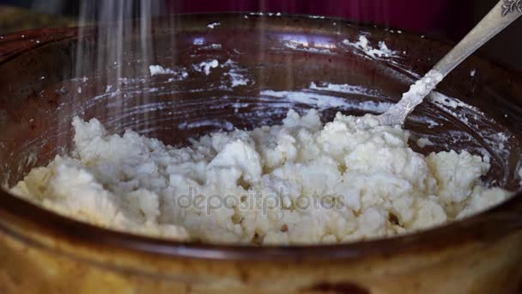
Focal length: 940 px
The distance separating the curd cheese at (262, 182) and the spot at (342, 66) is roughly eight centimetres.
In the depth comparison of the spot at (367, 224) and the spot at (118, 61), the closer one is the spot at (367, 224).
The estimated depth of the curd cheese from the camera is thirty-seven centimetres.
Relative to the camera, the spot at (342, 66) sits at a depth of forty-two centimetres.
The spot at (324, 174) has a depth from the camera of thirty-seven centimetres.
